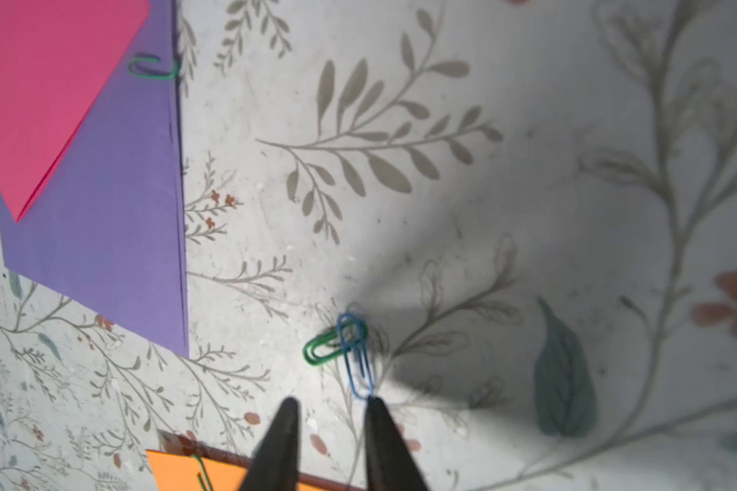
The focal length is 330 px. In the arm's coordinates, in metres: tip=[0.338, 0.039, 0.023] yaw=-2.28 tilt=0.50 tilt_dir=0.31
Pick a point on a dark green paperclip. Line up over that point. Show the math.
Dark green paperclip: at (203, 479)
Where the gripper would land: (357, 385)
Error right in the image: about -0.077 m
Error up in the image: about -0.073 m
Image right, in the arm's axes = (cos(yaw), sin(yaw)) = (cos(-2.28), sin(-2.28)) = (-0.651, -0.759)
Image up, in the arm's axes = (-sin(yaw), cos(yaw)) = (0.759, -0.651)
Move = error right * image right + error up * image up = -0.077 * (-0.651, -0.759) + (-0.073) * (0.759, -0.651) = (-0.005, 0.106) m
New position = tip + move = (0.338, 0.039) + (-0.005, 0.106) = (0.333, 0.145) m
Distance to move = sqrt((-0.005)^2 + 0.106^2) = 0.106 m
Lined up already (within 0.02 m)? 0.106 >= 0.02, so no
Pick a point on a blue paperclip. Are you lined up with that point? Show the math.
Blue paperclip: at (355, 345)
Where the gripper would land: (357, 385)
Error right in the image: about 0.000 m
Error up in the image: about 0.014 m
Image right, in the arm's axes = (cos(yaw), sin(yaw)) = (cos(-2.28), sin(-2.28)) = (-0.651, -0.759)
Image up, in the arm's axes = (-sin(yaw), cos(yaw)) = (0.759, -0.651)
Move = error right * image right + error up * image up = 0.000 * (-0.651, -0.759) + 0.014 * (0.759, -0.651) = (0.011, -0.009) m
New position = tip + move = (0.338, 0.039) + (0.011, -0.009) = (0.349, 0.030) m
Distance to move = sqrt(0.011^2 + (-0.009)^2) = 0.014 m
Lined up (within 0.02 m)? 0.014 < 0.02, so yes
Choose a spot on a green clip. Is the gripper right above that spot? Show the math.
Green clip: at (137, 58)
Where the gripper would land: (357, 385)
Error right in the image: about -0.084 m
Error up in the image: about 0.099 m
Image right, in the arm's axes = (cos(yaw), sin(yaw)) = (cos(-2.28), sin(-2.28)) = (-0.651, -0.759)
Image up, in the arm's axes = (-sin(yaw), cos(yaw)) = (0.759, -0.651)
Move = error right * image right + error up * image up = -0.084 * (-0.651, -0.759) + 0.099 * (0.759, -0.651) = (0.130, -0.001) m
New position = tip + move = (0.338, 0.039) + (0.130, -0.001) = (0.468, 0.038) m
Distance to move = sqrt(0.130^2 + (-0.001)^2) = 0.130 m
Lined up (within 0.02 m)? 0.130 >= 0.02, so no
